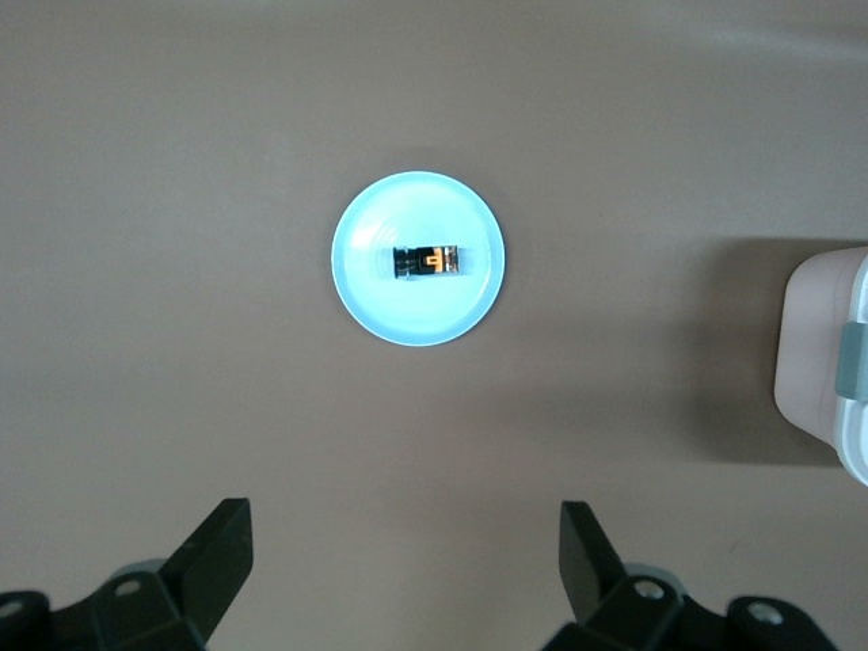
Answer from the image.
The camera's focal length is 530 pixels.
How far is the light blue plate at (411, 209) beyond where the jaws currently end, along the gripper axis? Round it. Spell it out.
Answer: forty-two centimetres
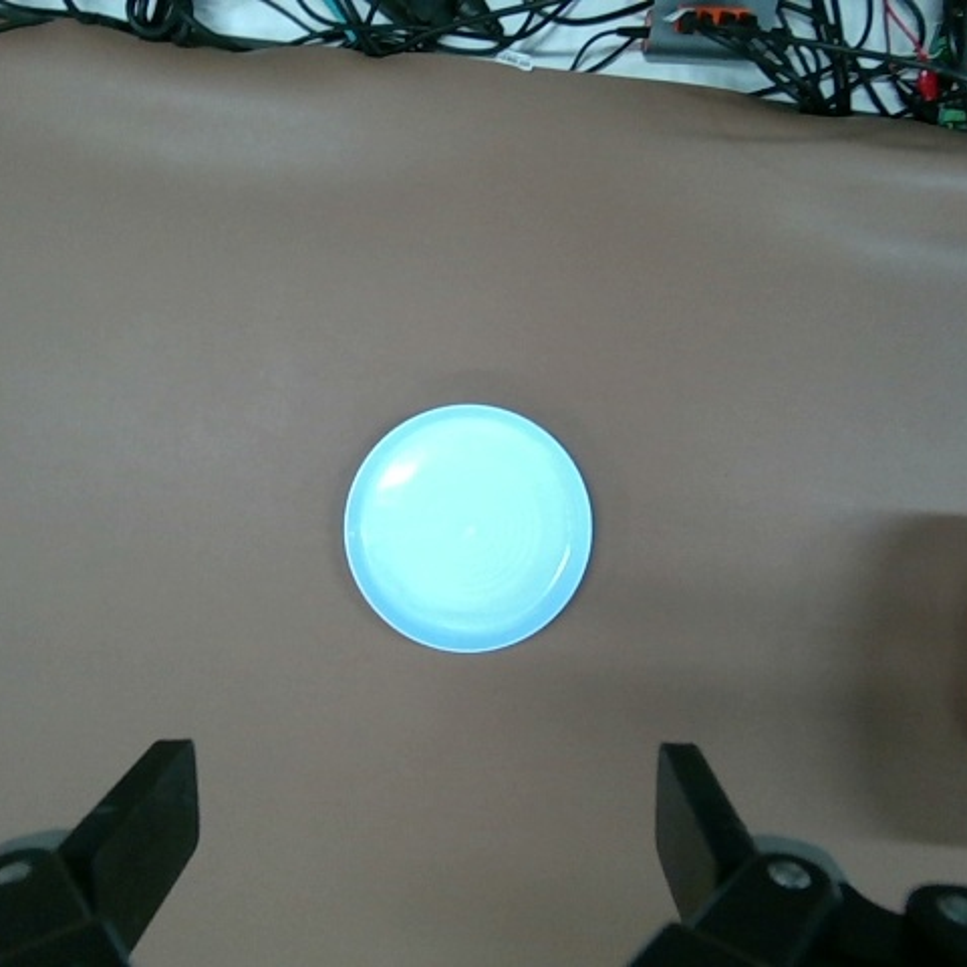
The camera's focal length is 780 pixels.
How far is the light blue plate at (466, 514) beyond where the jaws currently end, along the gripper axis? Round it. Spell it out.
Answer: forty-four centimetres
